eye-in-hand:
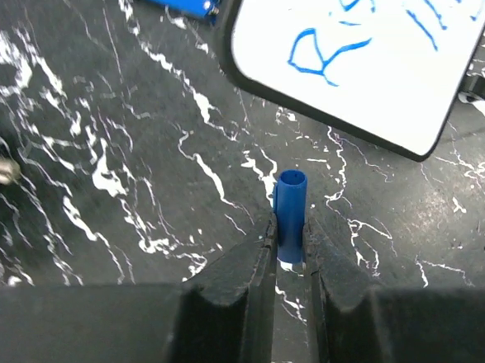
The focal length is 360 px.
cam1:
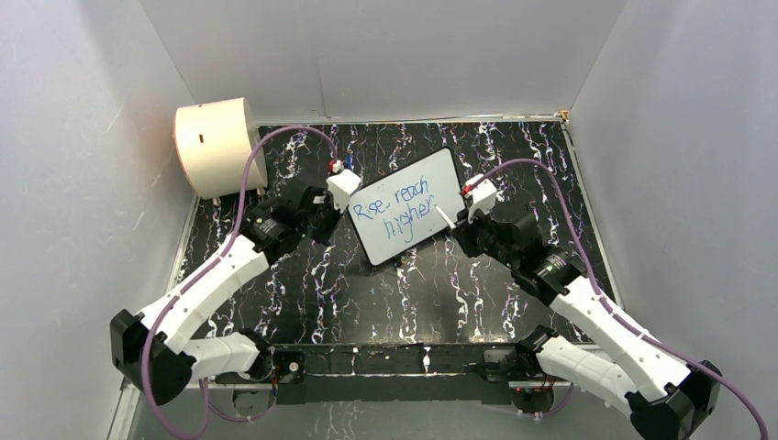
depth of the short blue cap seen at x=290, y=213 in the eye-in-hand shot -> 13.3 centimeters
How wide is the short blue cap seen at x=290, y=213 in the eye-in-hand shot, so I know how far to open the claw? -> 1.1 centimeters
